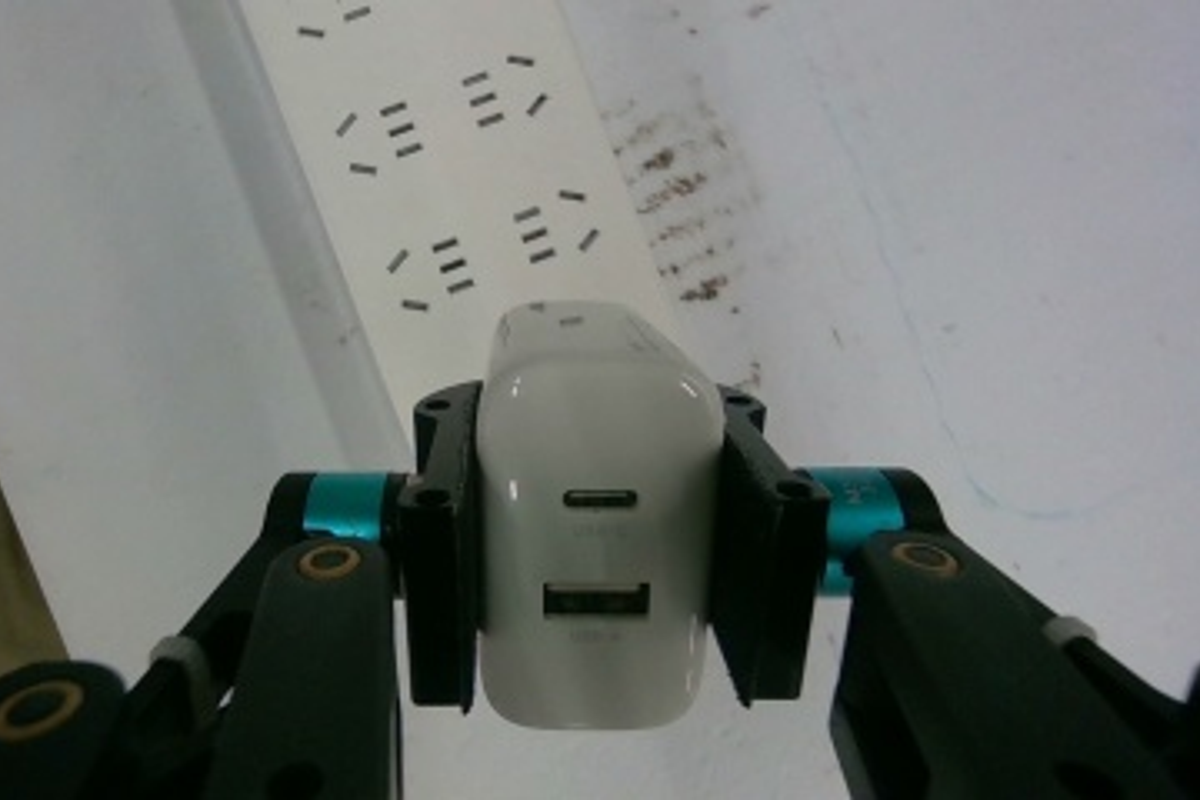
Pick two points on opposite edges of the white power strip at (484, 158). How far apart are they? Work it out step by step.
Physical span ≈ 8.4 cm
Edge pixels: (323, 219), (595, 117)
Span in the image = √((595 − 323)² + (219 − 117)²) = 290 px
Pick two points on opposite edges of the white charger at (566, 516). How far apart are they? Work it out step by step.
Physical span ≈ 2.8 cm
Edge pixels: (485, 516), (711, 516)
Span in the image = 711 − 485 = 226 px
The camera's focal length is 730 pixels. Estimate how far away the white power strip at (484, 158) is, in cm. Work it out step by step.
Depth = focal length × physical span ÷ span in the image = 730 × 8.4 ÷ 290 = 21.1 cm
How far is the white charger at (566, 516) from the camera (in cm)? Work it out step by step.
Depth = focal length × physical span ÷ span in the image = 730 × 2.8 ÷ 226 = 9.0 cm
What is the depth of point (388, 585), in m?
0.067
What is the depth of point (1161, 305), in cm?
24.6
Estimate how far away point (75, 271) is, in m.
0.234
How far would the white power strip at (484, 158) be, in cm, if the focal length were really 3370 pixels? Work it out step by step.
Depth = focal length × physical span ÷ span in the image = 3370 × 8.4 ÷ 290 = 97.6 cm
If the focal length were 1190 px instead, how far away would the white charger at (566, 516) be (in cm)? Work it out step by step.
Depth = focal length × physical span ÷ span in the image = 1190 × 2.8 ÷ 226 = 14.7 cm
